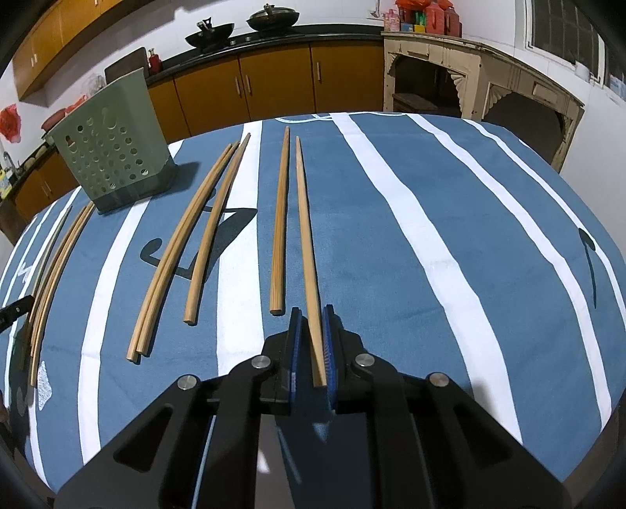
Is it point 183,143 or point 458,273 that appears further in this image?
point 183,143

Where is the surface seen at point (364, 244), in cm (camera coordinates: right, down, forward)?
(3.5, -0.7, 16.0)

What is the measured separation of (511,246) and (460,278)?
0.071m

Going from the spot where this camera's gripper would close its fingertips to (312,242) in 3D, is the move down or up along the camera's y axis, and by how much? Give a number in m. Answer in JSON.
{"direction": "up", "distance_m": 0.045}

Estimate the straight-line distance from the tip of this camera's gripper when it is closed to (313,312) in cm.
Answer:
0.5

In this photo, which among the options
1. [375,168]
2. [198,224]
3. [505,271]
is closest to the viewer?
[505,271]

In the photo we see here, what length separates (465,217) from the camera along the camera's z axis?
17.2cm

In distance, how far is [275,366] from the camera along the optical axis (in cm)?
7.8

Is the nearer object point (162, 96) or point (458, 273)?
point (458, 273)

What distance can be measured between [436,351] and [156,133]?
0.316 m

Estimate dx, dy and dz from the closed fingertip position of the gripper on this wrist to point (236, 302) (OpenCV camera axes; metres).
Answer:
(-0.047, -0.008, 0.010)

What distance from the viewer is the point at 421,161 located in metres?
0.228

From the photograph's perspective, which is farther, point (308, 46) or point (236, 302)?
point (308, 46)

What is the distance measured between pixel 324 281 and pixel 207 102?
1.380m

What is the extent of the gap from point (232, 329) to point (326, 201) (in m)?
0.121

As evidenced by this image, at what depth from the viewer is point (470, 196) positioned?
18.9 cm

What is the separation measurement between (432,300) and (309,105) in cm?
137.1

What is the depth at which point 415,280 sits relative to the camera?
0.456 feet

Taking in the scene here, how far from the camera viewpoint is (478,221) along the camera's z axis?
0.168 meters

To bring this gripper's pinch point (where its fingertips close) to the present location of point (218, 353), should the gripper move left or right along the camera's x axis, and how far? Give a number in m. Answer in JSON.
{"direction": "left", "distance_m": 0.053}

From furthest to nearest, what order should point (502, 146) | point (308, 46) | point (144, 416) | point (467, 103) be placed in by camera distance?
point (308, 46) → point (467, 103) → point (502, 146) → point (144, 416)

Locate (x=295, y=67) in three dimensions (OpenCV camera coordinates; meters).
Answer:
(-0.090, -0.983, 0.989)

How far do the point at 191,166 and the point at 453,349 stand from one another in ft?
1.028

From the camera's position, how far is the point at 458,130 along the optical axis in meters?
0.297

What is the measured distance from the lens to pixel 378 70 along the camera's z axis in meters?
1.028

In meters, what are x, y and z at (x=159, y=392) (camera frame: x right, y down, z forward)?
(-0.089, 0.080, 0.102)

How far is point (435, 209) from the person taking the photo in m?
0.179
